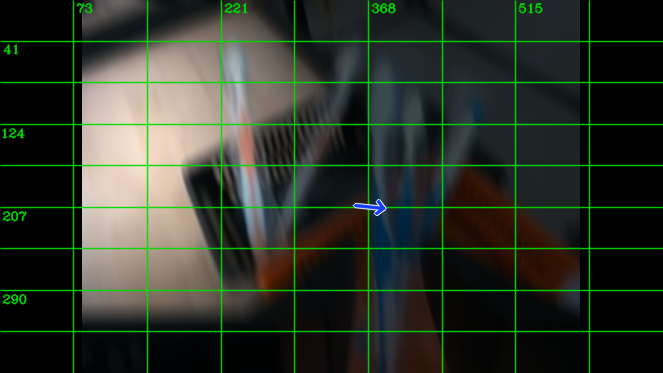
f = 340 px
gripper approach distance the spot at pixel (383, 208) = 0.09 m.
